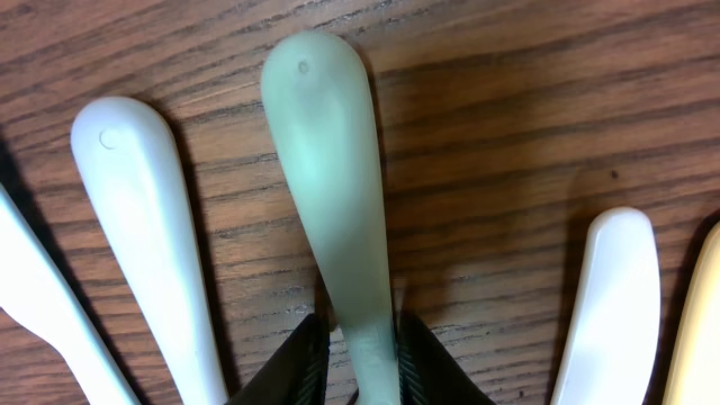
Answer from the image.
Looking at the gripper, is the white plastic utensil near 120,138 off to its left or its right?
left
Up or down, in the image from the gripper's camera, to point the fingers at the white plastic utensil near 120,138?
up
